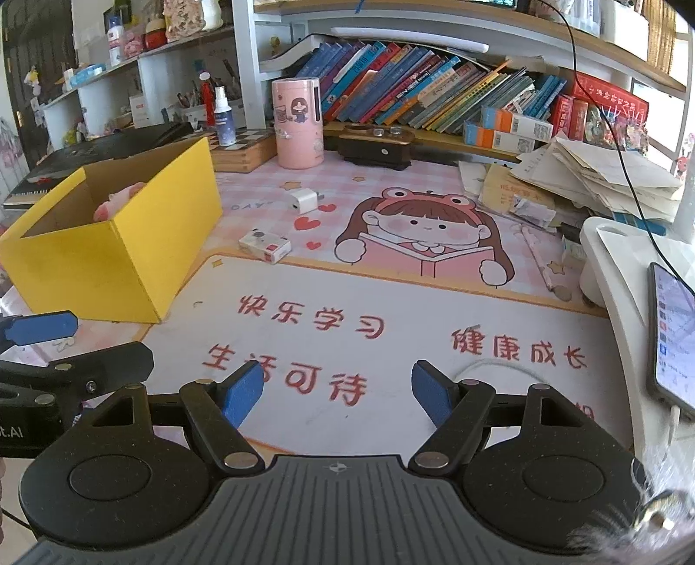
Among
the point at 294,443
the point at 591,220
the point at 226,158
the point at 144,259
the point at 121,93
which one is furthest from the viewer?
the point at 121,93

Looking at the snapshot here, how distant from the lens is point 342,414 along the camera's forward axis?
0.214m

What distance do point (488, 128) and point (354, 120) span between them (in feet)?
0.935

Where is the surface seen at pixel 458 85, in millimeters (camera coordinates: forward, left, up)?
(519, -244, 404)

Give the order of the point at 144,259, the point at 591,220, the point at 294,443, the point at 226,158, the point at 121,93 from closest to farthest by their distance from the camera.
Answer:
the point at 294,443
the point at 144,259
the point at 591,220
the point at 226,158
the point at 121,93

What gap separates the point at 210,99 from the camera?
627mm

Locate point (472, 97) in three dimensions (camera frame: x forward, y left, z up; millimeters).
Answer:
(520, -270, 380)

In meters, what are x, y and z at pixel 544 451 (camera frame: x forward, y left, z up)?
(0.052, -0.044, -0.034)

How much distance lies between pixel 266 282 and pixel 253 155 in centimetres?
32.9

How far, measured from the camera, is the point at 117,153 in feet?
2.183

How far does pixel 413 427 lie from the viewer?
0.668ft

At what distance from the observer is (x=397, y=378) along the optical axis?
0.234m

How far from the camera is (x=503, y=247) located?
0.353 metres

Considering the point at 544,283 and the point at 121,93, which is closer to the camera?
the point at 544,283

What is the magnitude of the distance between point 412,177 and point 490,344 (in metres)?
0.339

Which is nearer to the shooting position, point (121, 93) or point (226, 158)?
point (226, 158)

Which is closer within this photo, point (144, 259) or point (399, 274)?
point (144, 259)

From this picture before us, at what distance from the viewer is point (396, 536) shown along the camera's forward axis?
1.50 inches

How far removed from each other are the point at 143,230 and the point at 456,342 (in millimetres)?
284

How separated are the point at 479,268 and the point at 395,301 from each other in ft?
0.357

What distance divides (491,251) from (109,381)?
14.72 inches

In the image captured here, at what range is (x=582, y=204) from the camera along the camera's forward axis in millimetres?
380

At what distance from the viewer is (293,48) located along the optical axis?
522 mm
